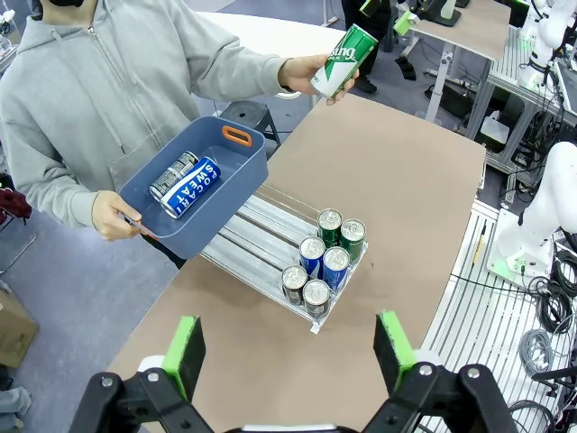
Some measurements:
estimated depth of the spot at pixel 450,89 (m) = 2.437
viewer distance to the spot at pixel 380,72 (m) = 2.644
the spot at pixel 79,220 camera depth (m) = 0.536
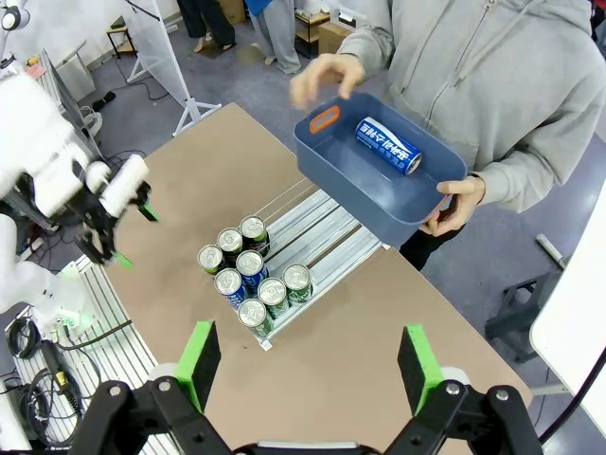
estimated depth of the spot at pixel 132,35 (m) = 1.974
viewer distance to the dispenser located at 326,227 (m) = 0.812
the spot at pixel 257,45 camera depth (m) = 2.517
